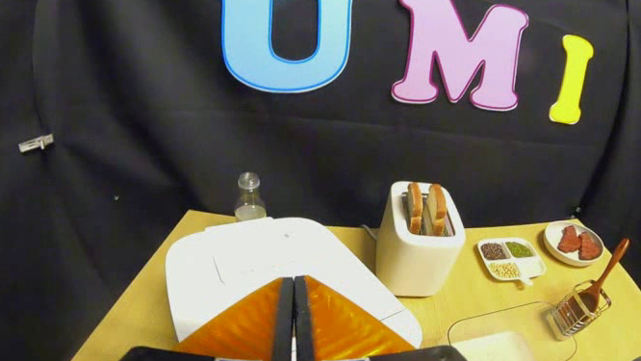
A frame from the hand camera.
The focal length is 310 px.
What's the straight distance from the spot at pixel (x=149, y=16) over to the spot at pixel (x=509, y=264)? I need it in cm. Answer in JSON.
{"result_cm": 99.6}

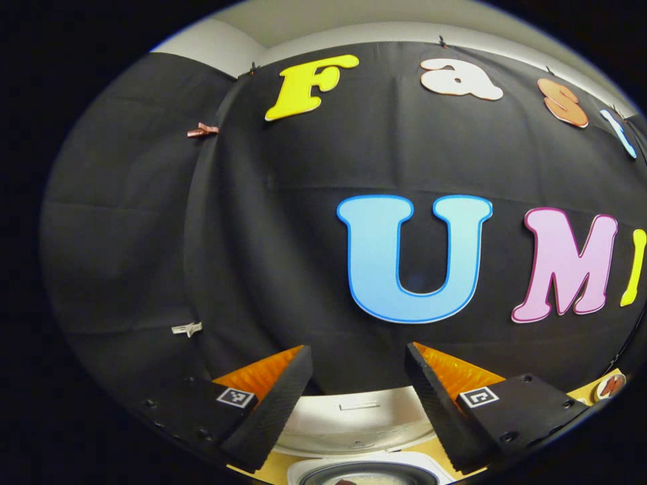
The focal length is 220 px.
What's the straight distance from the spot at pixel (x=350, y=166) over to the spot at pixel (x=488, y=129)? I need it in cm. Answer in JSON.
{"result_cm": 35.4}

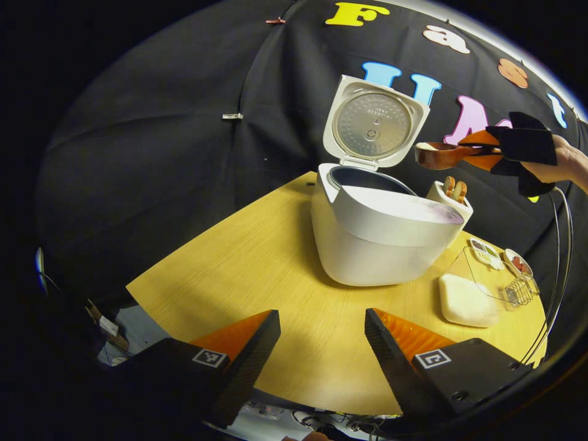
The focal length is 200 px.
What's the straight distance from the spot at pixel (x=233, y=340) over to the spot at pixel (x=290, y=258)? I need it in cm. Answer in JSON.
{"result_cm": 28.2}

